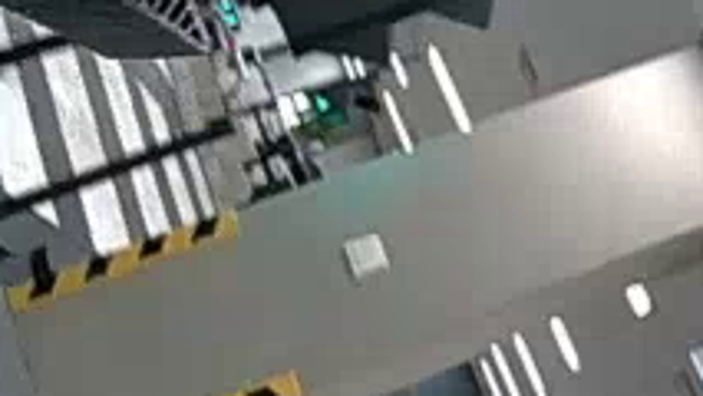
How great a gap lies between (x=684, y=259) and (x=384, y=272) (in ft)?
4.364

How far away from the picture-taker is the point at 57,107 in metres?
4.025

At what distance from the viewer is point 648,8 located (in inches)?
121.03

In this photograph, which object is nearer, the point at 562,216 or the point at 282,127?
the point at 562,216

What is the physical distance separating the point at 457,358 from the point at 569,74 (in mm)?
2102

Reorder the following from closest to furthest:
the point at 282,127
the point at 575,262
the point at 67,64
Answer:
the point at 575,262 → the point at 67,64 → the point at 282,127

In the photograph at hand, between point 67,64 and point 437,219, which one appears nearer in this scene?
point 437,219

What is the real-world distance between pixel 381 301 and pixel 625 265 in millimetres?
924

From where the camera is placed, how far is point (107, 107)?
196.80 inches

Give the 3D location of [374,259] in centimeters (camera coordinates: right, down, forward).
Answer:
(8.8, 21.3, 250.7)

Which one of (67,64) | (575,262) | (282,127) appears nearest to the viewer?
(575,262)

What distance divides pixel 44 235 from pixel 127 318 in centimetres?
85.7

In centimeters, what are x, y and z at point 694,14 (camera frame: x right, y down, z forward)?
(135.7, -73.4, 271.6)

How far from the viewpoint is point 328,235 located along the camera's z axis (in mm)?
2570

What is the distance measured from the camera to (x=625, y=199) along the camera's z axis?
2464 millimetres

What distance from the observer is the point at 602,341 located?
17.741 ft

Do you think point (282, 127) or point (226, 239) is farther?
point (282, 127)

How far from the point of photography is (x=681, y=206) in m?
2.425

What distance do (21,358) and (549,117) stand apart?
6.575 ft

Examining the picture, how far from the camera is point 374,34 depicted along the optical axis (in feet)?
7.341

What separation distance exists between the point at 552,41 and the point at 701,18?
164.9 cm

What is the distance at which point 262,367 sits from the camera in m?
2.415

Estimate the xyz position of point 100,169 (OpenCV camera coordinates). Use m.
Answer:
(-0.870, -0.092, 2.741)
